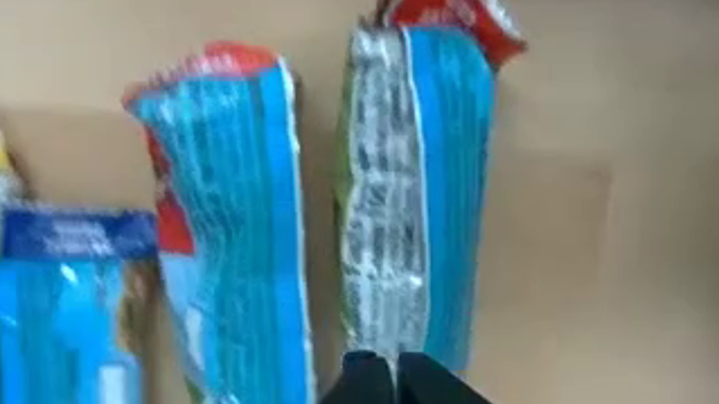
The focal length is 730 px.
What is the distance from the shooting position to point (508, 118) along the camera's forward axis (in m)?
0.155

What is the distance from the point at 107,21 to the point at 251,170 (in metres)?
0.052

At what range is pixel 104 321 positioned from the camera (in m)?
0.153

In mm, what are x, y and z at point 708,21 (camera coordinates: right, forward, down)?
(69, 151, -35)

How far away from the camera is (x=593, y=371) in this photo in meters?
0.160

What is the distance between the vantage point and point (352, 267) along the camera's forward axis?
140 millimetres

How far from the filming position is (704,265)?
6.13 inches

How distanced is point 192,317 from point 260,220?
0.026 metres

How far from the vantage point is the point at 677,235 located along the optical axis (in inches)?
6.12

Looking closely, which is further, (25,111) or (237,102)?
(25,111)

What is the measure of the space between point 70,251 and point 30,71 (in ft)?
0.133

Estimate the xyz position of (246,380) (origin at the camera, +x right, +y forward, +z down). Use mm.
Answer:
(-22, 142, 35)

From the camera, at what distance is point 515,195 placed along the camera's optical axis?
0.157m

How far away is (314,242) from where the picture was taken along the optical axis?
0.509 feet

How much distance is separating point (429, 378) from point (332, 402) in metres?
0.015

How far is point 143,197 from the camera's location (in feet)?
0.532

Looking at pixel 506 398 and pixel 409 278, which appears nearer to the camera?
pixel 409 278

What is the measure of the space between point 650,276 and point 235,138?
9.1 centimetres

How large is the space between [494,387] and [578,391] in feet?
0.060

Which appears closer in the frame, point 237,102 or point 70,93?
point 237,102

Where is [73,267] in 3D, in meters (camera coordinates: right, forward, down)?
(-0.061, 0.154, 0.014)
